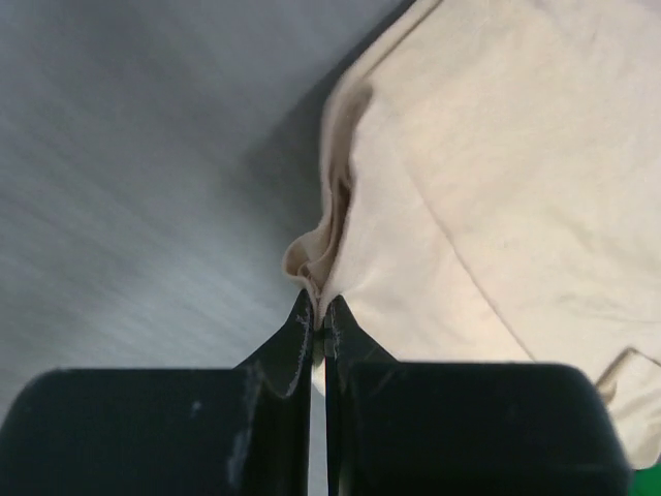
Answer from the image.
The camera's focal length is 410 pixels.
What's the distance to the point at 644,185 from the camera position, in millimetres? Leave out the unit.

290

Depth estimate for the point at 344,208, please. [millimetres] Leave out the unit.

207

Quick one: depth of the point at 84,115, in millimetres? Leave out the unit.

157

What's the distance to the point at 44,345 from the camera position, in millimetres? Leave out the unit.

188

